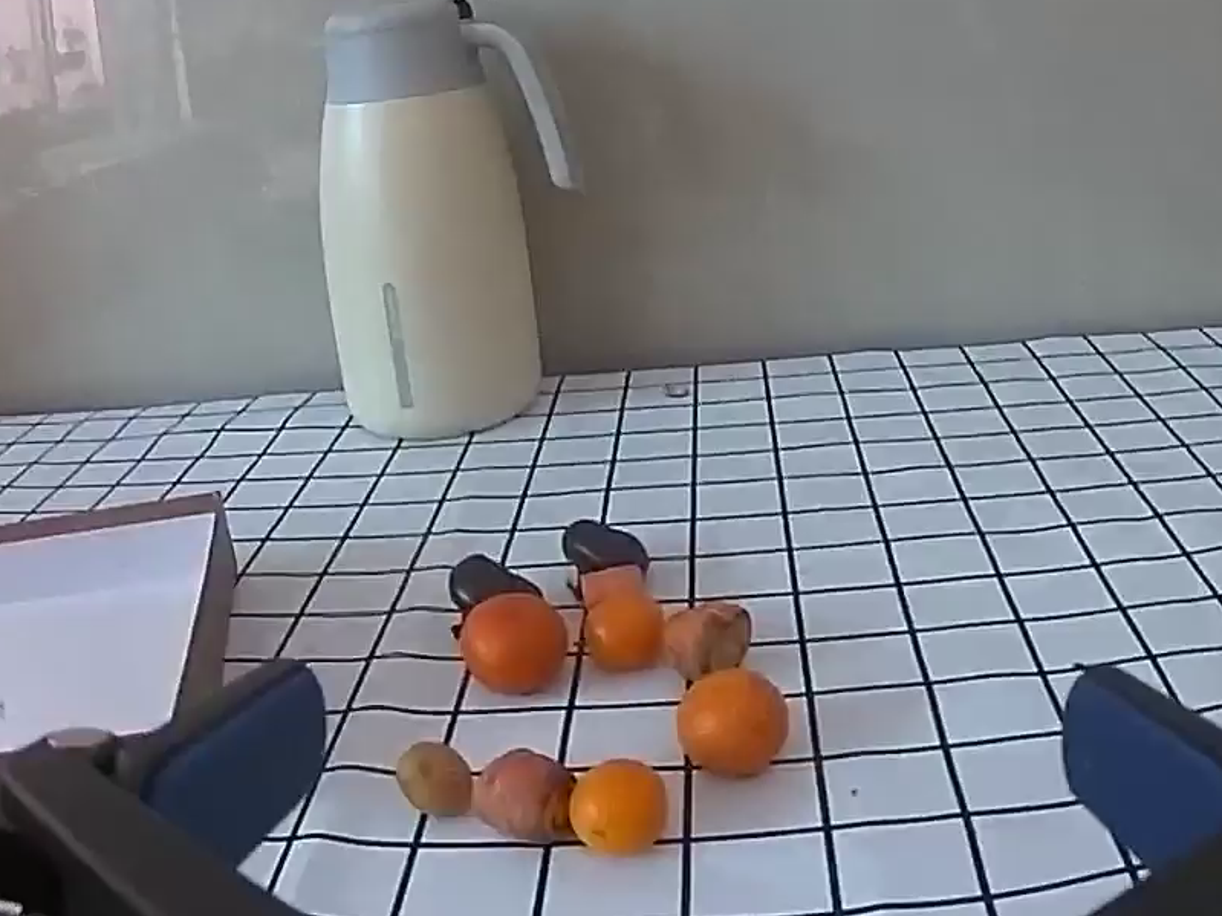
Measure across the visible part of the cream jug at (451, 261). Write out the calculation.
Real size ≈ 26.8 cm
Edges: (443, 0), (457, 436)
Size in pixels = √((457 - 443)² + (436 - 0)²) = 436 px
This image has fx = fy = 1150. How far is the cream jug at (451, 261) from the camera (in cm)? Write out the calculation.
Distance from the camera = focal length · real size / size in pixels = 1150 · 26.8 / 436 = 70.7 cm
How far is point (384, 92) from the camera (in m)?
0.642
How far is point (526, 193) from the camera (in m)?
0.772
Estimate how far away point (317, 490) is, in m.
0.647
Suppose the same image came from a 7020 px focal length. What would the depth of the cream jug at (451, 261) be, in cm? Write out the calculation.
Distance from the camera = focal length · real size / size in pixels = 7020 · 26.8 / 436 = 431.5 cm
